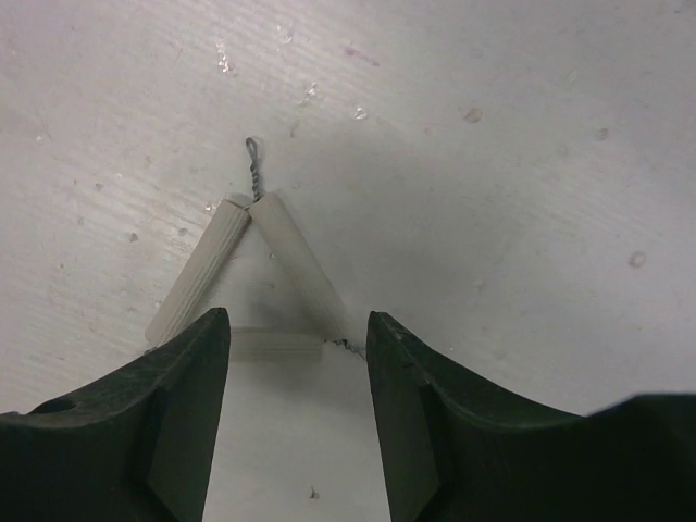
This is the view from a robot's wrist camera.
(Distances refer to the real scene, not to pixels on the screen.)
Input: I'm wondering how far pixel (x=520, y=235) is from pixel (x=411, y=222).
Output: About 1.5 in.
Input: Estimate the real-world distance between pixel (x=675, y=489) and pixel (x=376, y=112).
Output: About 5.4 in.
Input: How far apart are pixel (x=133, y=212) and pixel (x=685, y=208) in real space, point to point?
Output: About 7.5 in.
Input: What distance is pixel (x=376, y=112) from the camera at?
Output: About 6.1 in.
Input: Range to pixel (x=520, y=235)?
Output: About 6.6 in.
Input: Give me the depth of pixel (x=685, y=208).
Output: About 6.7 in.
Input: From the camera's point of view, is pixel (x=675, y=489) or pixel (x=411, y=222) farther away?
Output: Pixel (x=411, y=222).
Input: Tell me if pixel (x=324, y=78) is nearer to the camera than 9.4 in.
Output: Yes.
